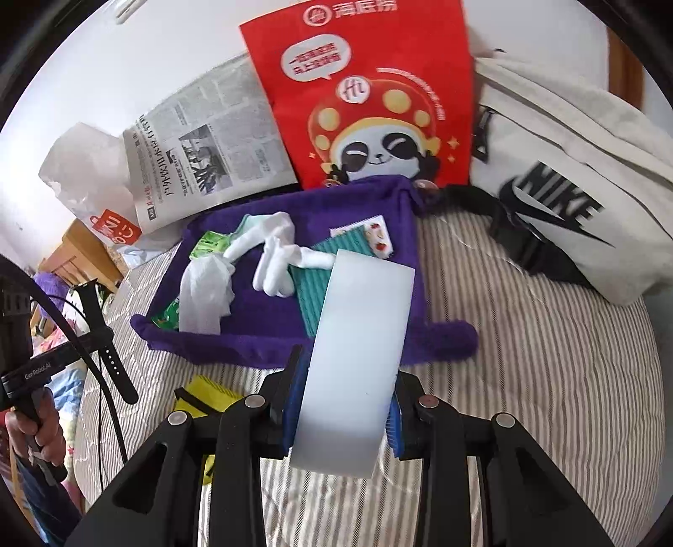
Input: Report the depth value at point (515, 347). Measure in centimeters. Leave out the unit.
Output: 18.8
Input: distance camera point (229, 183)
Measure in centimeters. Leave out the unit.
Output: 32.8
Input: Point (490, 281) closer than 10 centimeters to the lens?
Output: no
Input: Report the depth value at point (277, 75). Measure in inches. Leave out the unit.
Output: 8.2
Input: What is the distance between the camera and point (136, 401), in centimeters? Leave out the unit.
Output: 18.4
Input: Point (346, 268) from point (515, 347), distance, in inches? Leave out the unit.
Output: 7.5
